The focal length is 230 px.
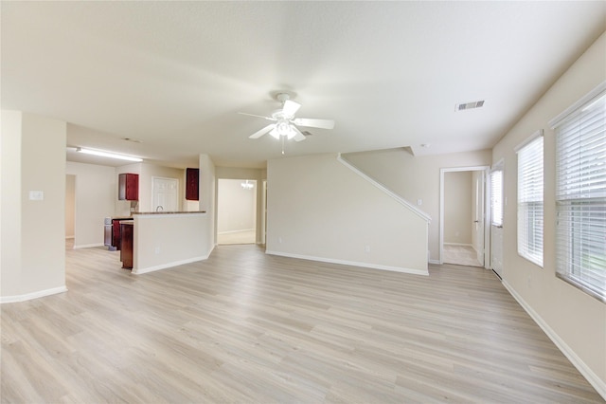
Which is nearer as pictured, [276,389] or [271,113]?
[276,389]

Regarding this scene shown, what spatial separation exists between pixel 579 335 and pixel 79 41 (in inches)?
170

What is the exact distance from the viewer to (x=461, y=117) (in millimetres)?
3047

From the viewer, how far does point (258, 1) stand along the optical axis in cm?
134

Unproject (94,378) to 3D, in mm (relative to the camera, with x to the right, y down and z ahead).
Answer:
(-1474, 1247, 1657)

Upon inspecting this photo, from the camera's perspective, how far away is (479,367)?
1815mm

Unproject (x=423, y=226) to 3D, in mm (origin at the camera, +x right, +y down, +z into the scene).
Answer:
(2293, 459, 4457)

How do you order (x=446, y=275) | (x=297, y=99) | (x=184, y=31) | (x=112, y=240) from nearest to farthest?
1. (x=184, y=31)
2. (x=297, y=99)
3. (x=446, y=275)
4. (x=112, y=240)

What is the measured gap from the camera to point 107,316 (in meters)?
2.58

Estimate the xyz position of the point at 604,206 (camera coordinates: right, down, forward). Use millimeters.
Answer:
(2068, 29, 1609)

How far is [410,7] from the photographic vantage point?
4.46ft

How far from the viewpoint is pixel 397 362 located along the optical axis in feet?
6.12

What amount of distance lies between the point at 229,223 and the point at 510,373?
9415mm

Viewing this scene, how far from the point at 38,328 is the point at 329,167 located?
16.0ft

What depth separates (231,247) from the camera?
7.07 metres

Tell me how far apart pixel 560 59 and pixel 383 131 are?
2.01 meters

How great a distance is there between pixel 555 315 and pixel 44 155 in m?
6.18

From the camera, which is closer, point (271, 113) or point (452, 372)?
point (452, 372)

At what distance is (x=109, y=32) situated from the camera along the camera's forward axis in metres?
1.58

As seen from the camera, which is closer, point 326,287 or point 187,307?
point 187,307

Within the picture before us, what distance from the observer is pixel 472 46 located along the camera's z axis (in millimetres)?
1687

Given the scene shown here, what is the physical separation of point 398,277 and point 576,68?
337cm

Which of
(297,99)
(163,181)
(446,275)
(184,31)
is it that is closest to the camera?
(184,31)
